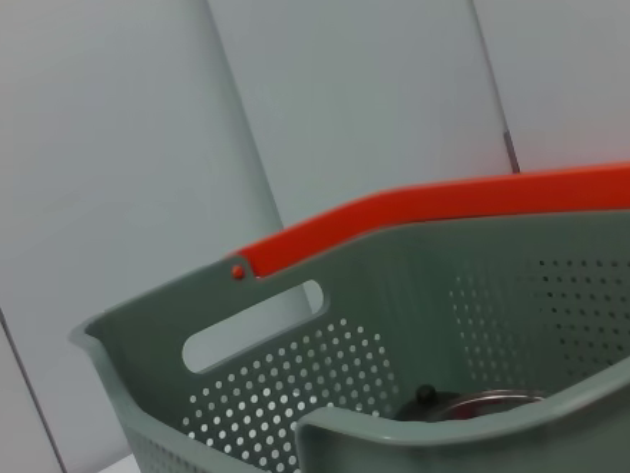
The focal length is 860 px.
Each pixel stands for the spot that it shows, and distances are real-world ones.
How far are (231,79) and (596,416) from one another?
2.375 ft

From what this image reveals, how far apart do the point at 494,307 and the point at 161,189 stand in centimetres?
41.7

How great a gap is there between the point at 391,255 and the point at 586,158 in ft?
0.542

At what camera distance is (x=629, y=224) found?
0.464 meters

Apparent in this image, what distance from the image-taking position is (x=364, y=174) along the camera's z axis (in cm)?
71.6

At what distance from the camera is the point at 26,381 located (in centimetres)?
81.8

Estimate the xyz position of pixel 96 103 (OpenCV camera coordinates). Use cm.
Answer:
(-21.0, -12.8, 83.5)

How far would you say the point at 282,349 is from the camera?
591 millimetres

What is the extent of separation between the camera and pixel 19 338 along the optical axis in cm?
81.1

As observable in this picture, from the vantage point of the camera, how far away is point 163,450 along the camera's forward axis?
422 millimetres

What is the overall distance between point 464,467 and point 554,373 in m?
0.341

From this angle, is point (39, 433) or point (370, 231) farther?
point (39, 433)

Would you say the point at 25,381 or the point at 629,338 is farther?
the point at 25,381

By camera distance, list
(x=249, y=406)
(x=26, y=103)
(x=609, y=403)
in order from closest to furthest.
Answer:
(x=609, y=403) < (x=249, y=406) < (x=26, y=103)

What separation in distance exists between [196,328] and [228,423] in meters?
0.066

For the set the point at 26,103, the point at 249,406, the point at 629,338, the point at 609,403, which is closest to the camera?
the point at 609,403

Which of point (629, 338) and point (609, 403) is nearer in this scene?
point (609, 403)

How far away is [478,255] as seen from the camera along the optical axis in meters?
0.565

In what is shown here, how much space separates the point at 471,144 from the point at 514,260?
0.087 metres

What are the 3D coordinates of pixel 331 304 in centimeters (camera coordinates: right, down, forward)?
(1.2, 4.8, 60.8)

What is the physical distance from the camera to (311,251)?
1.982 ft

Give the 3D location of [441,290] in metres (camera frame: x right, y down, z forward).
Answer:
(0.088, 0.037, 0.604)

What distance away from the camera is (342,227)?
61.4cm
